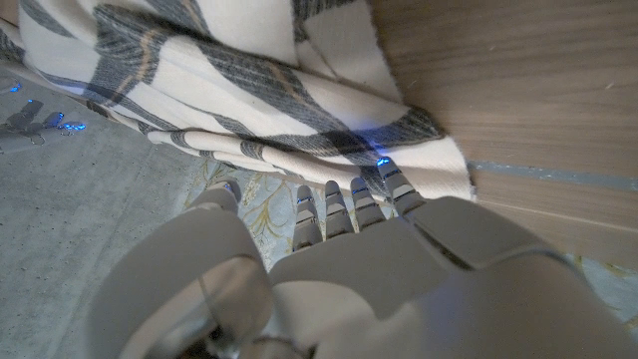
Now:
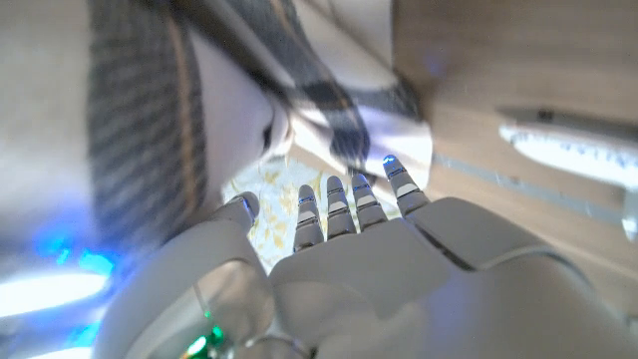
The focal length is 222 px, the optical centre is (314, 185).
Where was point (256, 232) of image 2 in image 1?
hidden
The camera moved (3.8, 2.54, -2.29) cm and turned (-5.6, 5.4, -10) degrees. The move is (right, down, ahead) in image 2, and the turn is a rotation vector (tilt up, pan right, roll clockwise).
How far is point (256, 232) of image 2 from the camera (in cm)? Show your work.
Match in image 1: hidden, so can't triangulate
Depth: about 57.3 cm
